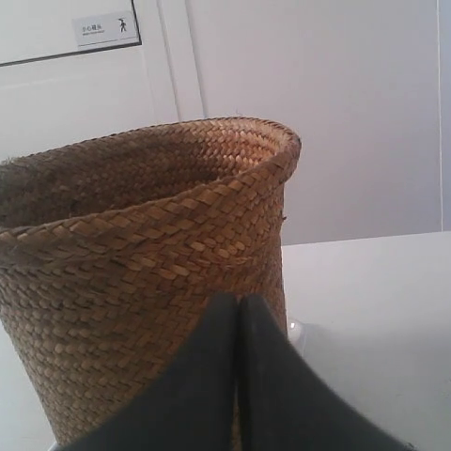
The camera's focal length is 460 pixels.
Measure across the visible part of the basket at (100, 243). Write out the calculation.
Physical size ≈ 21.1 cm
Edges: (1, 320), (297, 160)
Size in the image = sqrt((297 - 1)^2 + (320 - 160)^2) = 336 px
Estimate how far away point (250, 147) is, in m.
0.40
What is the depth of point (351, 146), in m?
1.11
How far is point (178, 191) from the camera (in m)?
0.46
